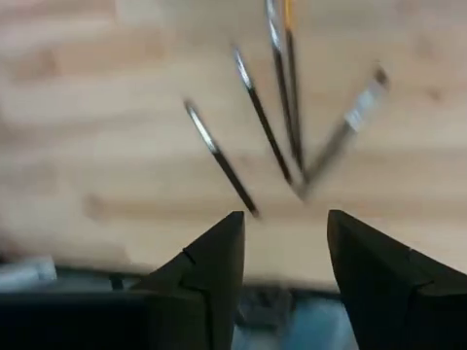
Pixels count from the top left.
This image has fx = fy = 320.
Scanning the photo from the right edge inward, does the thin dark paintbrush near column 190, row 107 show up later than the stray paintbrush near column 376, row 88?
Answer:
yes
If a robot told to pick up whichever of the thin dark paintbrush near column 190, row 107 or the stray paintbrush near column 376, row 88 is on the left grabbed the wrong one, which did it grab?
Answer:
the stray paintbrush
